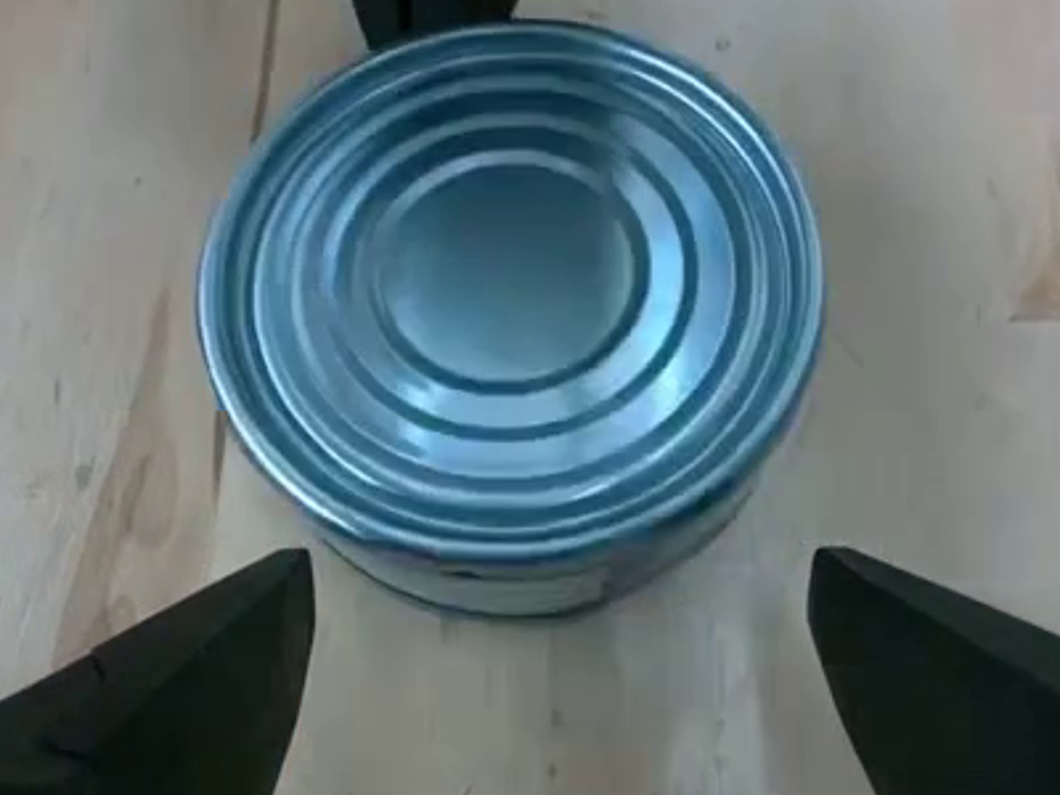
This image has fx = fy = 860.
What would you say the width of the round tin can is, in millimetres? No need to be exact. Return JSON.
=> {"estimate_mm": 75}
